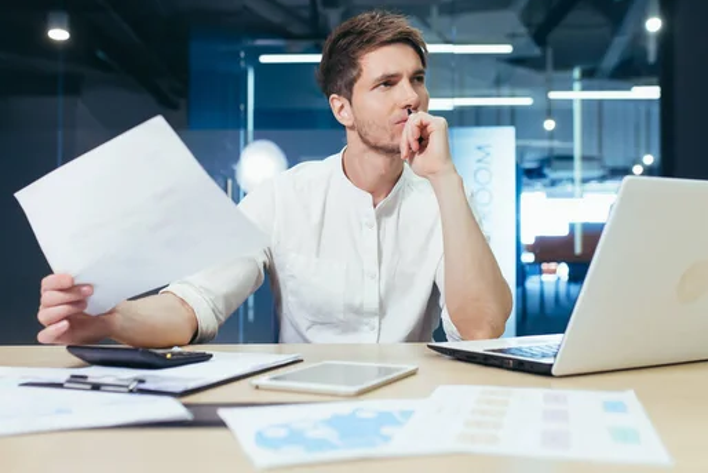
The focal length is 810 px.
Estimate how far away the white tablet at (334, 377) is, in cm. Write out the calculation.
Edges: (253, 384), (416, 367)
True span ~ 20.4 cm
Span in pixels = sqrt((416 - 253)**2 + (384 - 367)**2) = 164 px
Distance from the camera = focal length * true span / span in pixels = 810 * 20.4 / 164 = 100.8 cm
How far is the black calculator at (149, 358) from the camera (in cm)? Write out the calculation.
Edges: (66, 349), (210, 358)
True span ~ 20.0 cm
Span in pixels = sqrt((210 - 66)**2 + (358 - 349)**2) = 144 px
Distance from the camera = focal length * true span / span in pixels = 810 * 20.0 / 144 = 112.5 cm
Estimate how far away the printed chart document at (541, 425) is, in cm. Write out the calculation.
Edges: (413, 421), (654, 427)
True span ~ 22.6 cm
Span in pixels = sqrt((654 - 413)**2 + (427 - 421)**2) = 241 px
Distance from the camera = focal length * true span / span in pixels = 810 * 22.6 / 241 = 76.0 cm
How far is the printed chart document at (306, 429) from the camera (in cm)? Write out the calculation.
Edges: (219, 416), (419, 405)
True span ~ 18.1 cm
Span in pixels = sqrt((419 - 219)**2 + (416 - 405)**2) = 200 px
Distance from the camera = focal length * true span / span in pixels = 810 * 18.1 / 200 = 73.3 cm
